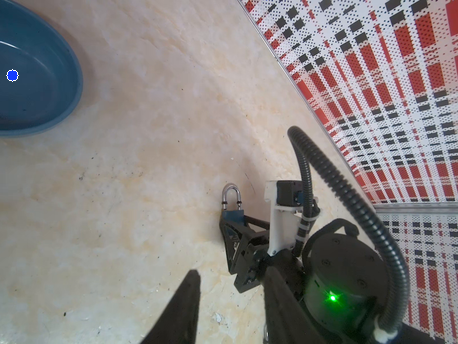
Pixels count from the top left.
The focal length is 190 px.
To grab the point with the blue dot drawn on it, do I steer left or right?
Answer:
Left
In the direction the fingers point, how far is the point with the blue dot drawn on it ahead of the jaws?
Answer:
14.9 cm
